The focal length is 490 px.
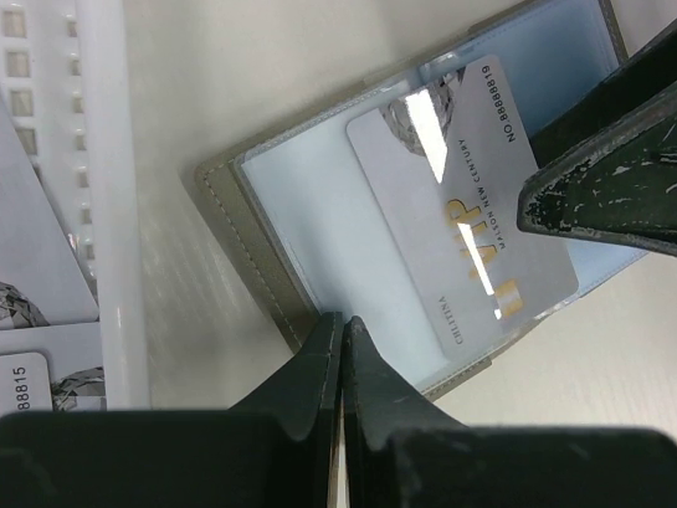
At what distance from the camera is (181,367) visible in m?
0.142

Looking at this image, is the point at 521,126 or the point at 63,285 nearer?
the point at 63,285

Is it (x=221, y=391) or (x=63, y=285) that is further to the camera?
(x=221, y=391)

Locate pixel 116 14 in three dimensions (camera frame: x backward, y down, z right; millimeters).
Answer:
(-93, -46, -42)

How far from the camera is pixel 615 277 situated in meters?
0.190

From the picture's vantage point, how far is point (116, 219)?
95 mm

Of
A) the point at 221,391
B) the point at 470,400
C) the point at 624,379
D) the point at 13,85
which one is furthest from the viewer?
the point at 624,379

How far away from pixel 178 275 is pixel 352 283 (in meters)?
0.052

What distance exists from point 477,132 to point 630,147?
0.048 m

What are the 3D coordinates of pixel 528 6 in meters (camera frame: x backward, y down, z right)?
(-0.167, -0.084, 0.065)

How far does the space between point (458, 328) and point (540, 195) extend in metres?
0.054

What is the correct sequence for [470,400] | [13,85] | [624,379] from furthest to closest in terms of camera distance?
[624,379] → [470,400] → [13,85]

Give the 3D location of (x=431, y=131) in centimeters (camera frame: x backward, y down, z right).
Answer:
(-15.0, -3.8, 2.9)

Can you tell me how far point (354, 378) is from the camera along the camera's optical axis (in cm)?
9.3

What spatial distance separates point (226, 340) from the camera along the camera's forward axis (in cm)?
14.6

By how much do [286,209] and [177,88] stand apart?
45 mm

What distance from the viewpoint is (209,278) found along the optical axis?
0.469ft

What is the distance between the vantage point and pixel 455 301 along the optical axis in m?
0.159

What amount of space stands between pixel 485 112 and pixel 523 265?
0.169ft

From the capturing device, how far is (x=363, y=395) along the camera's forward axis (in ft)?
0.278

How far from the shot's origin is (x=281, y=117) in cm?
14.6

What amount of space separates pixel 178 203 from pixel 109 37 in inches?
2.11

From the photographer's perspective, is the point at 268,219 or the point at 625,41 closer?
the point at 268,219
